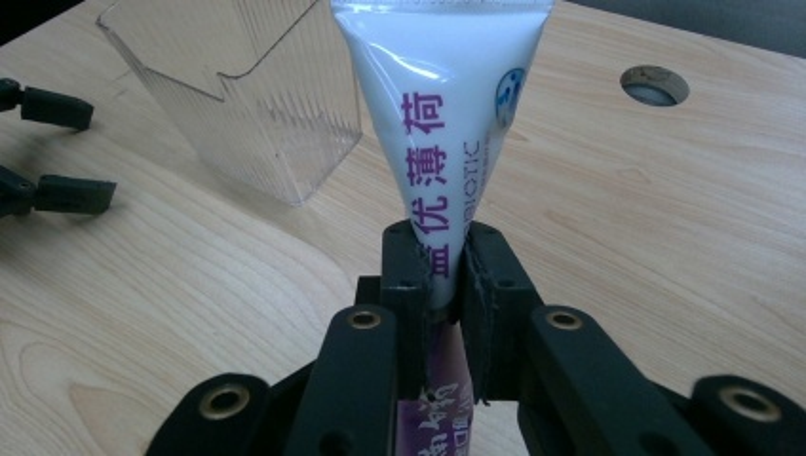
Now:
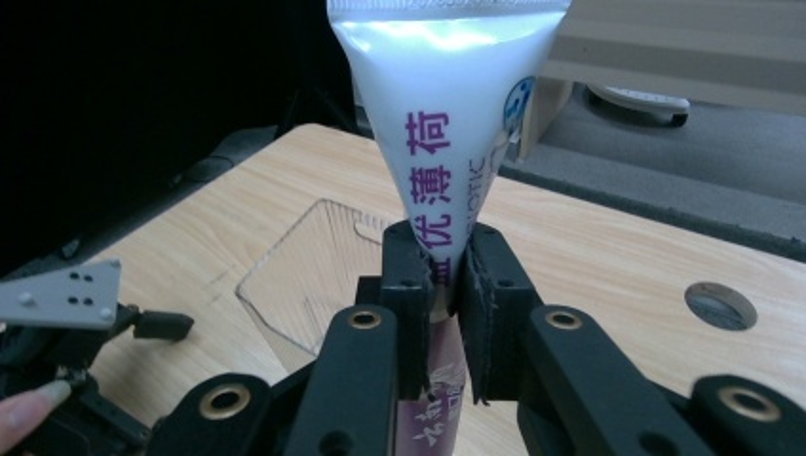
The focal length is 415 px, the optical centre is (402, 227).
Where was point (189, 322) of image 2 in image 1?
[87, 108]
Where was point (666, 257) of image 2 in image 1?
[610, 44]
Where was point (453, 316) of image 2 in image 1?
moved
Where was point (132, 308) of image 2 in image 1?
[10, 82]
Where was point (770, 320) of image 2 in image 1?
[702, 96]
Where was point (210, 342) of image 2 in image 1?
[115, 131]
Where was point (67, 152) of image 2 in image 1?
out of view
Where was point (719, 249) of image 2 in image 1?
[668, 36]
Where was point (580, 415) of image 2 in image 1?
on the gripper
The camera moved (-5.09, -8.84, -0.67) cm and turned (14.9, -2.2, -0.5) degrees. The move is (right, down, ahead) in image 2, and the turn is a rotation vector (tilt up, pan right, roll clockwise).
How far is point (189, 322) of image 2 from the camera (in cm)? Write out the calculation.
In image 1: (87, 108)
Lens distortion: small
Without the rotation = (87, 108) rotated by (-14.9, 2.2, 0.5) degrees = (123, 218)
Shift in y = 218 − 322 = -104 px
Pixels from centre = 218 − 227 = -9 px
Depth = (focal length × move down − pixels from centre × move ahead) / shift = (415 × (-8.84) − (-9) × (-0.67)) / (-104) = (-3668.6 − 6.03) / (-104) = -3674.63 / (-104) = 35.3 cm
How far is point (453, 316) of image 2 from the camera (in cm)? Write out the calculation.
In image 1: it moved, so can't triangulate
Depth by eye ≈ 9.8 cm
